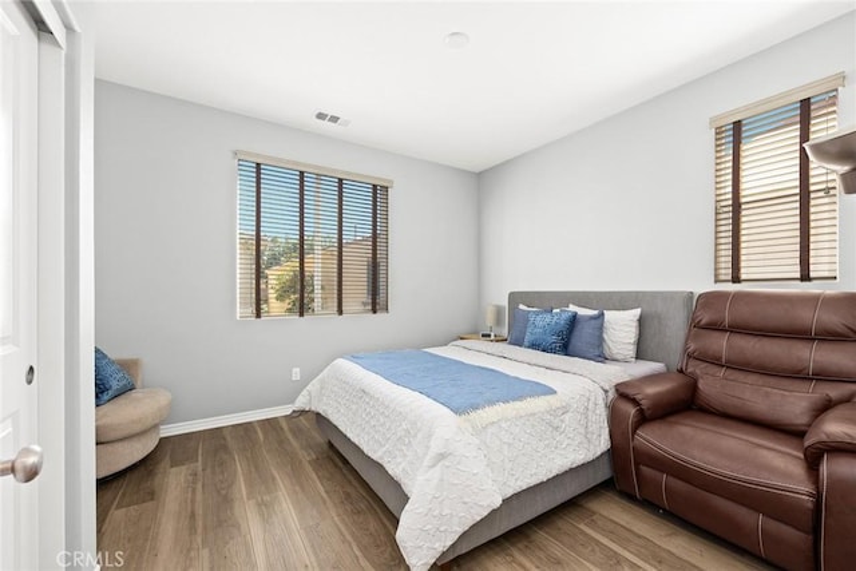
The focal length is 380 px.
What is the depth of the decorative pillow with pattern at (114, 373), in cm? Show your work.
Edges: (98, 347), (98, 406)
Physical size: about 39.1 cm
Size in pixels = 406 - 347 = 59 px
Distance from the camera = focal length * physical size / size in pixels = 380 * 39.1 / 59 = 251.8 cm
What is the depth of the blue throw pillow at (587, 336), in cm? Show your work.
Edges: (596, 310), (596, 361)
Physical size: about 38.4 cm
Size in pixels = 361 - 310 = 51 px
Distance from the camera = focal length * physical size / size in pixels = 380 * 38.4 / 51 = 286.1 cm
